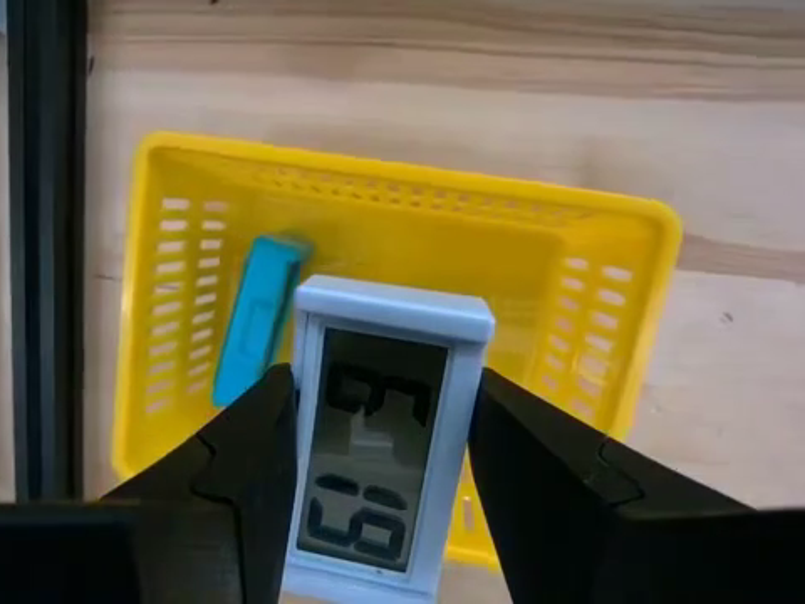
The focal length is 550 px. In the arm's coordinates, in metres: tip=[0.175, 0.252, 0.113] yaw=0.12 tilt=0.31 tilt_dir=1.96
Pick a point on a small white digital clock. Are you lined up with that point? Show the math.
Small white digital clock: at (388, 453)
Spot straight below the gripper: (381, 401)
Error right in the picture ≈ 0.001 m
Error up in the picture ≈ -0.007 m
Picture right, in the arm's axes = (cos(yaw), sin(yaw)) = (cos(0.12), sin(0.12)) = (0.993, 0.120)
Picture up, in the arm's axes = (-sin(yaw), cos(yaw)) = (-0.120, 0.993)
Move = error right * picture right + error up * picture up = 0.001 * (0.993, 0.120) + (-0.007) * (-0.120, 0.993) = (0.002, -0.007) m
Goal = tip + move = (0.175, 0.252) + (0.002, -0.007) = (0.177, 0.245) m
Length of the move = sqrt(0.002^2 + (-0.007)^2) = 0.007 m
Lined up (within 0.02 m)? 0.007 < 0.02, so yes
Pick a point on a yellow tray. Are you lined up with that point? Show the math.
Yellow tray: at (631, 319)
Spot straight below the gripper: (381, 401)
Error right in the picture ≈ 0.070 m
Error up in the picture ≈ 0.013 m
Picture right, in the arm's axes = (cos(yaw), sin(yaw)) = (cos(0.12), sin(0.12)) = (0.993, 0.120)
Picture up, in the arm's axes = (-sin(yaw), cos(yaw)) = (-0.120, 0.993)
Move = error right * picture right + error up * picture up = 0.070 * (0.993, 0.120) + 0.013 * (-0.120, 0.993) = (0.068, 0.021) m
Goal = tip + move = (0.175, 0.252) + (0.068, 0.021) = (0.243, 0.273) m
Length of the move = sqrt(0.068^2 + 0.021^2) = 0.071 m
Lined up (within 0.02 m)? 0.071 >= 0.02, so no
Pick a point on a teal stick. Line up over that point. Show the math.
Teal stick: at (257, 319)
Spot straight below the gripper: (381, 401)
Error right in the picture ≈ -0.042 m
Error up in the picture ≈ 0.011 m
Picture right, in the arm's axes = (cos(yaw), sin(yaw)) = (cos(0.12), sin(0.12)) = (0.993, 0.120)
Picture up, in the arm's axes = (-sin(yaw), cos(yaw)) = (-0.120, 0.993)
Move = error right * picture right + error up * picture up = -0.042 * (0.993, 0.120) + 0.011 * (-0.120, 0.993) = (-0.043, 0.006) m
Goal = tip + move = (0.175, 0.252) + (-0.043, 0.006) = (0.132, 0.258) m
Length of the move = sqrt((-0.043)^2 + 0.006^2) = 0.043 m
Lined up before moving (within 0.02 m)? 0.043 >= 0.02, so no
